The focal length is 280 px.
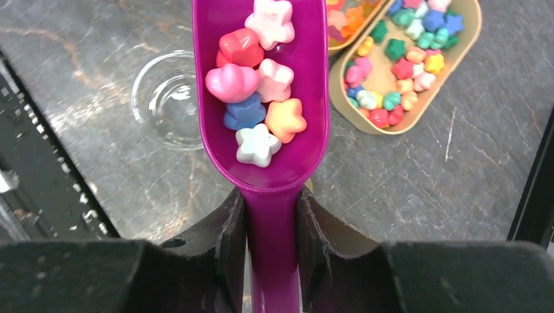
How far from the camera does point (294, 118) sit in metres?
0.138

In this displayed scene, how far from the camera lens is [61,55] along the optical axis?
0.259 metres

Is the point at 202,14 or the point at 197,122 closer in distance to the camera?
the point at 202,14

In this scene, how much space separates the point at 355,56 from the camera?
0.303 metres

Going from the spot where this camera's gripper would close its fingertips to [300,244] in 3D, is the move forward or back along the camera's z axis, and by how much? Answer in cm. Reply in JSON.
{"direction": "back", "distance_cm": 4.5}

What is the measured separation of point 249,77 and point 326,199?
22.4 cm

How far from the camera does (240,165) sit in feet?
0.441

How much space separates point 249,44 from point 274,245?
0.297 feet

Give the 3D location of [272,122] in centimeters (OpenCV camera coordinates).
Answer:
(-0.1, -1.7, 13.9)

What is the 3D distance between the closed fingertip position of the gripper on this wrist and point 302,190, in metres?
0.025

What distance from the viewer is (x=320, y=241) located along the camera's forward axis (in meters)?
0.075

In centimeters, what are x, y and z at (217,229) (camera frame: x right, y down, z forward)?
(-1.7, 2.2, 8.6)

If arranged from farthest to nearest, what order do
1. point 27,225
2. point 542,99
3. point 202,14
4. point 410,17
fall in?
1. point 542,99
2. point 410,17
3. point 27,225
4. point 202,14

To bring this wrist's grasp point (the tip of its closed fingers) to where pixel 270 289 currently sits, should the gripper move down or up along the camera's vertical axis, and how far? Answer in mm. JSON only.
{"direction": "down", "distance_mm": 44}

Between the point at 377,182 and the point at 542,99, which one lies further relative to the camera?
the point at 542,99

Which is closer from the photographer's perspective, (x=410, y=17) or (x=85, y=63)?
(x=85, y=63)

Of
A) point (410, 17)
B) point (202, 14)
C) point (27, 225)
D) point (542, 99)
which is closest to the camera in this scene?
point (202, 14)

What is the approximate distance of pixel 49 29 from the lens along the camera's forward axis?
256 mm

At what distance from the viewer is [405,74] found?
1.038ft

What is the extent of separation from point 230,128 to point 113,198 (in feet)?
0.660

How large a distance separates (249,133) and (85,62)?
0.731 ft

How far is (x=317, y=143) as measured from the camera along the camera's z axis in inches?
5.25

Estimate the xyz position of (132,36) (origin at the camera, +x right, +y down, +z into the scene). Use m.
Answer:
(-0.139, -0.117, 0.271)

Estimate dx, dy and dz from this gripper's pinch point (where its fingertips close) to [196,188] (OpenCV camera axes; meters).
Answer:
(-0.079, 0.015, 0.141)

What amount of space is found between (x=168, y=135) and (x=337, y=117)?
7.20 inches

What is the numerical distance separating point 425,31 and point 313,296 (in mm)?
349

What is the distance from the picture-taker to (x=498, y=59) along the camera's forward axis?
1.206ft
